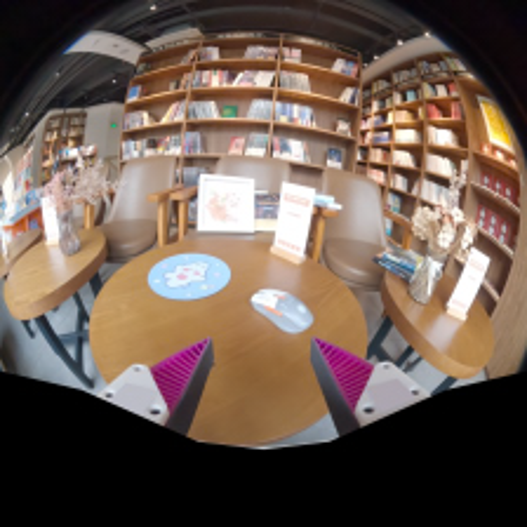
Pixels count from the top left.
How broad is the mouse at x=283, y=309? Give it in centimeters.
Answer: 5.6
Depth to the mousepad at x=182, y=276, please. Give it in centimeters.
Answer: 46.1
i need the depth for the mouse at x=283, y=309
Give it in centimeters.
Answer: 35.8
